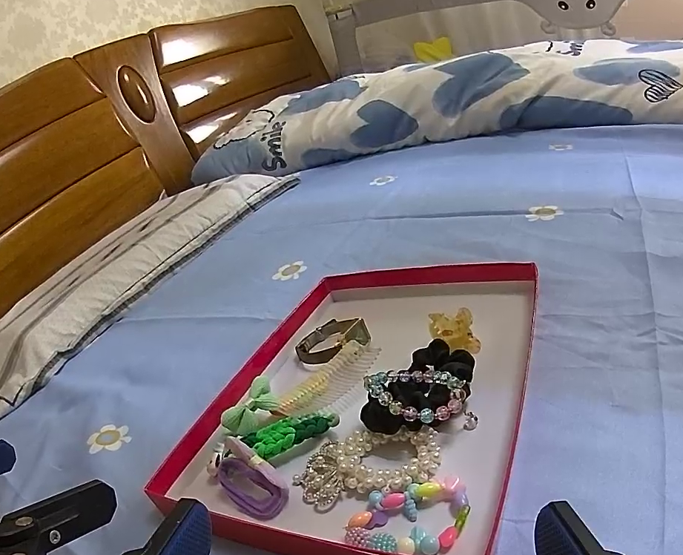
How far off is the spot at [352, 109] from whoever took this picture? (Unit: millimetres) ~1012mm
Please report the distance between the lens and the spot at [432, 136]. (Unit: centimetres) ~95.4cm
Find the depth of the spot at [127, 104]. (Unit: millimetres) ~1116mm
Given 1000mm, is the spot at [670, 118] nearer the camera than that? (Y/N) Y
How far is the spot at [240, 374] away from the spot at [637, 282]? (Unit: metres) ~0.343m
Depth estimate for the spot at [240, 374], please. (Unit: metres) ~0.342m
